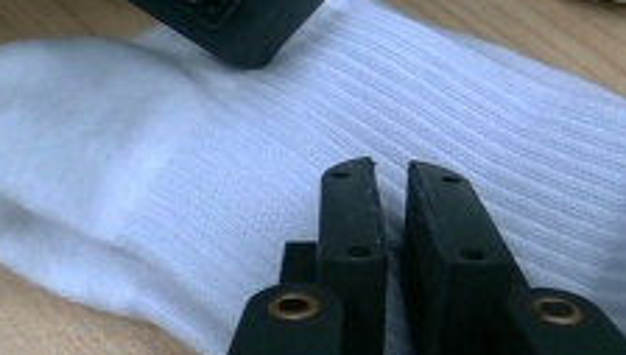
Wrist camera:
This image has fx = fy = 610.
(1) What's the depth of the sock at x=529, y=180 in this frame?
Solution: 0.107 m
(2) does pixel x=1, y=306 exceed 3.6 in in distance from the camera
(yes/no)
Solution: Yes
